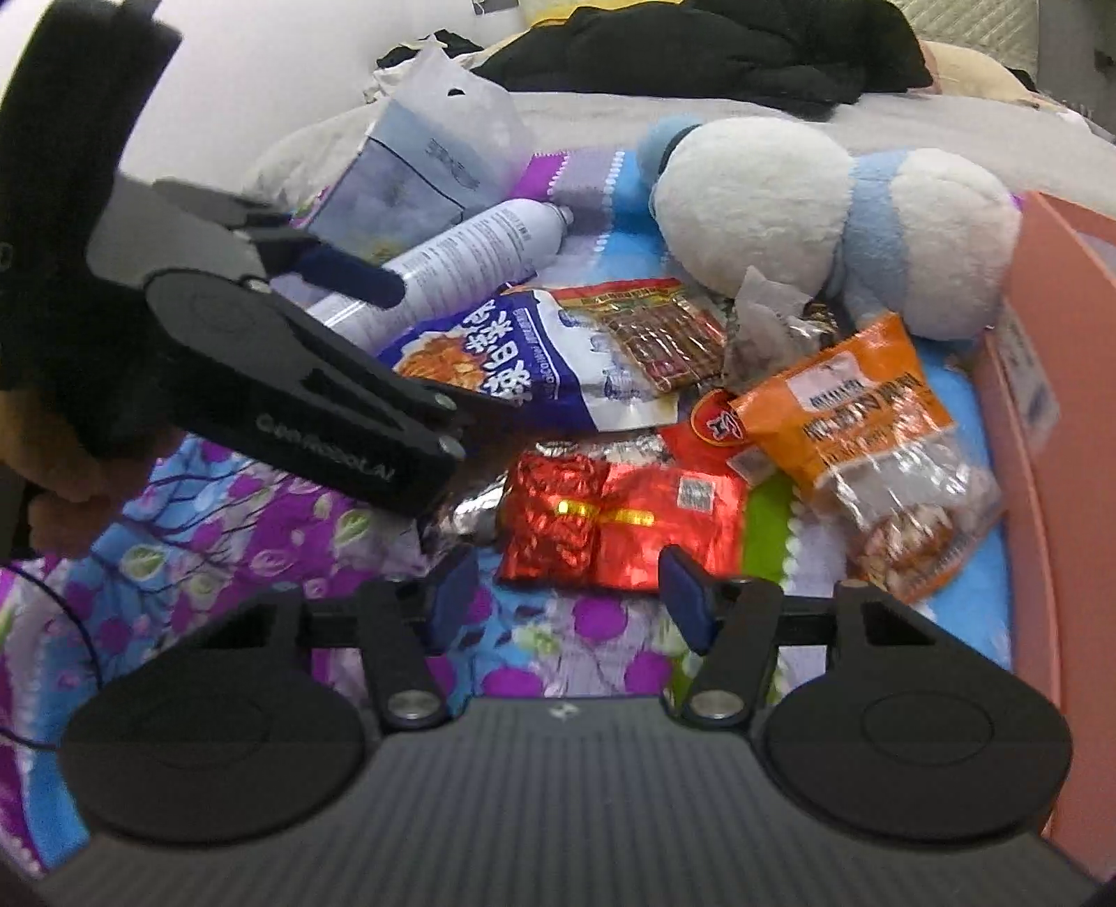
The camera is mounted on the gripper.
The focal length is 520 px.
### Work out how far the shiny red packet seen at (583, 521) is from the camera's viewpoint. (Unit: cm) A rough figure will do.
20 cm

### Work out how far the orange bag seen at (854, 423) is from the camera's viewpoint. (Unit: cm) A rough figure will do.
19 cm

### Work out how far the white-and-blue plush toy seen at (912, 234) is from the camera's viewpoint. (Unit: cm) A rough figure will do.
21 cm

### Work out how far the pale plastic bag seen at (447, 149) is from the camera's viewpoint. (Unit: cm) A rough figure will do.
31 cm

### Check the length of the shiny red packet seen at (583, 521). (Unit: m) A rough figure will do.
0.10 m

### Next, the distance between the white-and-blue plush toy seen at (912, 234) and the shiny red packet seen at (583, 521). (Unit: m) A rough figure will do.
0.22 m

